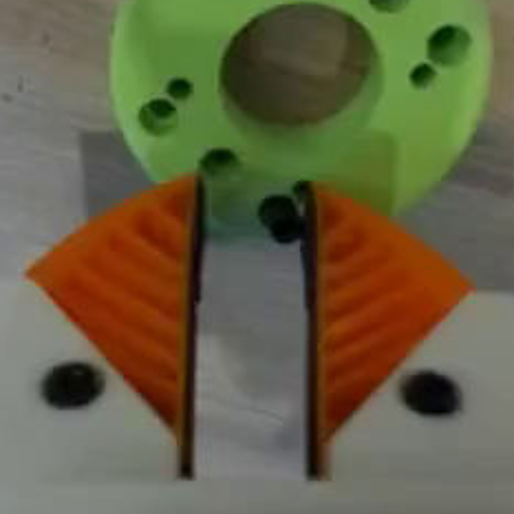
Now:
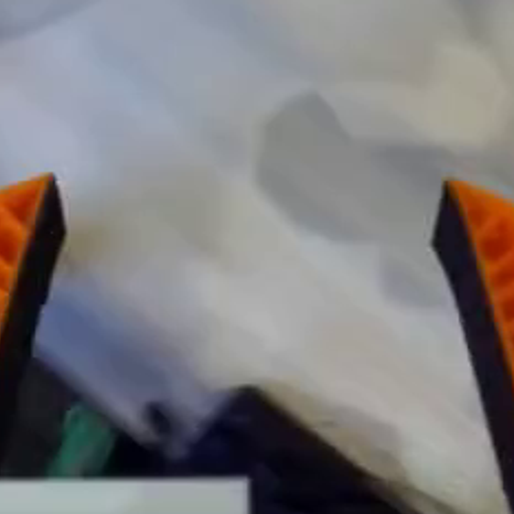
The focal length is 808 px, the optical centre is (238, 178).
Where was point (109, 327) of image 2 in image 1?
out of view
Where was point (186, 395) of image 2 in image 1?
out of view
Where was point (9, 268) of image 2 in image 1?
on the gripper
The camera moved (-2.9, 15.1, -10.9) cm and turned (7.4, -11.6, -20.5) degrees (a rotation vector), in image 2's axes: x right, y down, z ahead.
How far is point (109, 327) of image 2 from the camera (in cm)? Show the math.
In image 1: out of view, so can't triangulate
Estimated depth ≈ 42.2 cm
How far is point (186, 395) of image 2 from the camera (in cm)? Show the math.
In image 1: out of view, so can't triangulate
Estimated depth ≈ 41.8 cm
